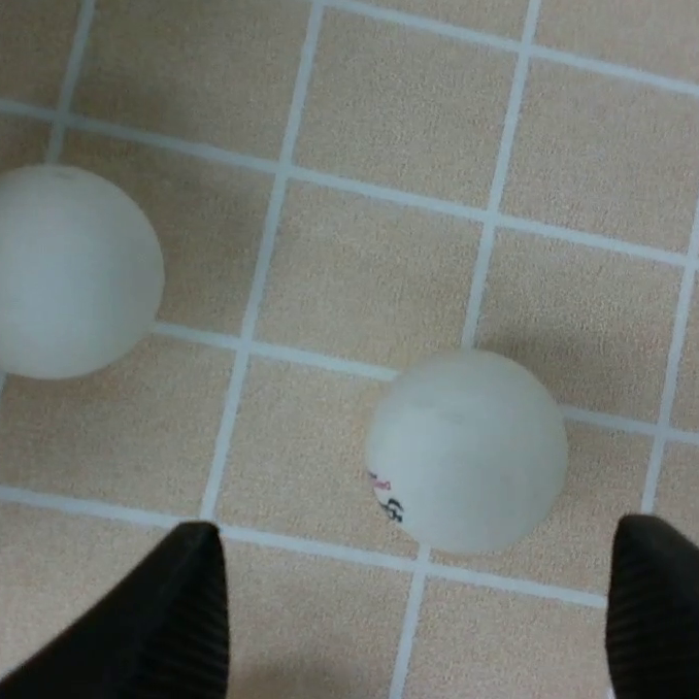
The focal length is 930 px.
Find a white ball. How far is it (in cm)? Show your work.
Position in the image: (50, 264)
Edges: (51, 165), (51, 377)
Size in the image = 377 − 165 = 212 px
Real size ≈ 3.8 cm
Depth = focal length × real size / size in the image = 930 × 3.8 / 212 = 16.7 cm
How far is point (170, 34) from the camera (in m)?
0.202
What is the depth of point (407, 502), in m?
0.171
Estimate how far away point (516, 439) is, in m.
0.171
